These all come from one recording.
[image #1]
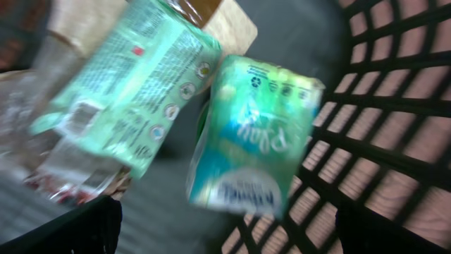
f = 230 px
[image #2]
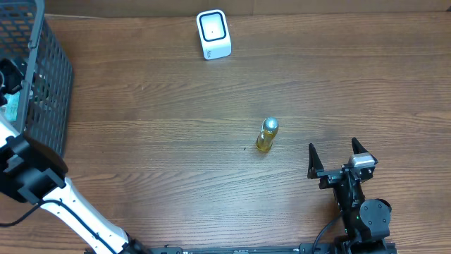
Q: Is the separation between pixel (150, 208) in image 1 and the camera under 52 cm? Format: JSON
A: {"value": true}
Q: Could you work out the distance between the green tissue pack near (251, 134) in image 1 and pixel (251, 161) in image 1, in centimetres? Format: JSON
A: {"value_cm": 1.3}
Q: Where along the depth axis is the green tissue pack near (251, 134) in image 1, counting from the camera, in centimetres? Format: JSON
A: {"value_cm": 10.8}
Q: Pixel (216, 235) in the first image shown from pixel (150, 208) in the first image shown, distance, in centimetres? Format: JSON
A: {"value_cm": 7.1}
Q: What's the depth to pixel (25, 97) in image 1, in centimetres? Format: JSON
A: {"value_cm": 14.5}
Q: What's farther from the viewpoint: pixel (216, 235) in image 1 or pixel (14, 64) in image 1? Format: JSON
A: {"value": "pixel (216, 235) in image 1"}
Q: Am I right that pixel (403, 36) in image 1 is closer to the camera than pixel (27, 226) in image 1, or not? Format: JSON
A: {"value": true}
